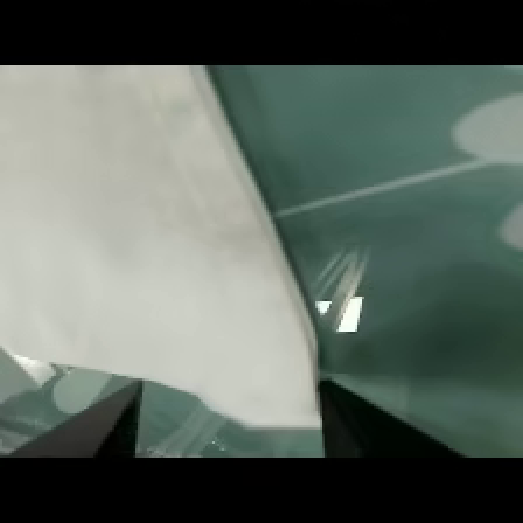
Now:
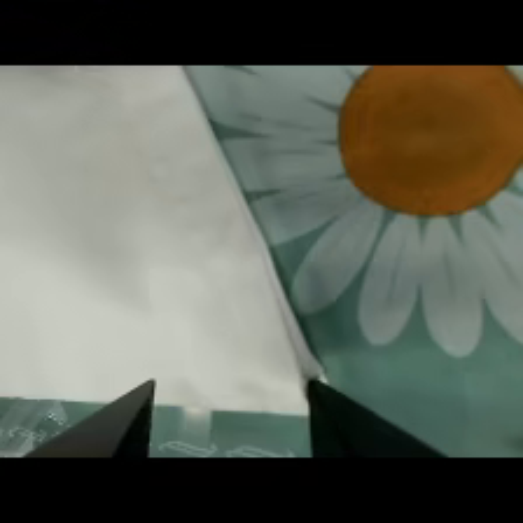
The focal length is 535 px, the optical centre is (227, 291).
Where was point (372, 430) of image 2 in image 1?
on the gripper
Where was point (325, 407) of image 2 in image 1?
on the gripper
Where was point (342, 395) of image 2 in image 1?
on the gripper
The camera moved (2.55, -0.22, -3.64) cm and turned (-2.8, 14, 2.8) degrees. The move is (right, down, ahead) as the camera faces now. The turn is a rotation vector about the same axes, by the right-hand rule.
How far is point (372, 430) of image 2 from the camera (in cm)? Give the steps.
Same point in image 1: it moves with the camera, so can't triangulate
Estimated depth ≈ 14.7 cm
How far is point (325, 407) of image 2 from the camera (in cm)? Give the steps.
Same point in image 1: it moves with the camera, so can't triangulate
Estimated depth ≈ 17.0 cm
